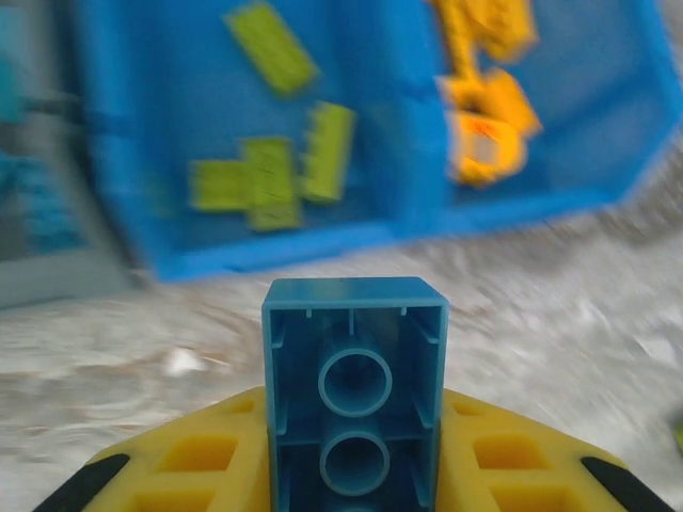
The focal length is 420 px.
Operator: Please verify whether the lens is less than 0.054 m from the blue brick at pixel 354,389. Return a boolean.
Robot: false
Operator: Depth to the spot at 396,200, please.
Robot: about 0.242 m
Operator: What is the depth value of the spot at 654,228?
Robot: about 0.347 m
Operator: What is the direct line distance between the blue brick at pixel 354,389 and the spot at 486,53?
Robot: about 0.335 m
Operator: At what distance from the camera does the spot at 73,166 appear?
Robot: about 0.183 m
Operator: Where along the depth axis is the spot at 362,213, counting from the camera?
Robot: about 0.303 m
